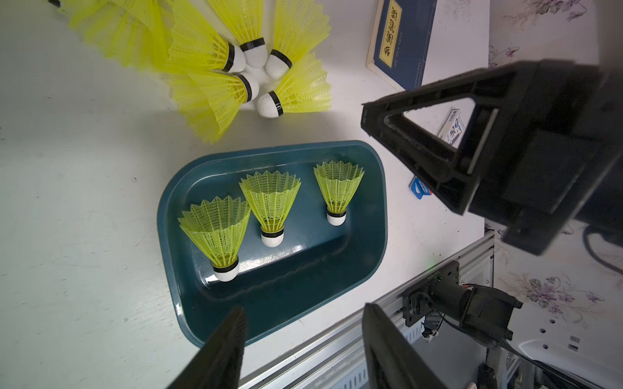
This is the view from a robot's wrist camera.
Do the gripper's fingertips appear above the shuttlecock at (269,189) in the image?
No.
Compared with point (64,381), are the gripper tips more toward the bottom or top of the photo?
The gripper tips are nearer the top of the photo than point (64,381).
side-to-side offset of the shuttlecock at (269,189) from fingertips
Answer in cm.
Close to 3.9 cm to the left.
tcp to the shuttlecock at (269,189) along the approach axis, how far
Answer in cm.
Close to 13.8 cm.
